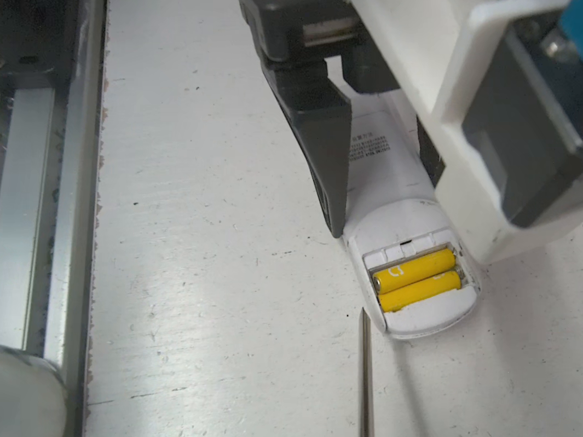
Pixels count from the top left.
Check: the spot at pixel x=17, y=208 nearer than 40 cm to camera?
yes

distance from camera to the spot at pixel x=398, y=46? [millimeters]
~96 mm

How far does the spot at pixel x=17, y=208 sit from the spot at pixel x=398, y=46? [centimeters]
~22.7 cm

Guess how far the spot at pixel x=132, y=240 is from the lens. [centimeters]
~21.8 cm

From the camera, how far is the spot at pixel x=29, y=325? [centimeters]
~20.1 cm

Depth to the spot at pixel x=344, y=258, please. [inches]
~7.9 in

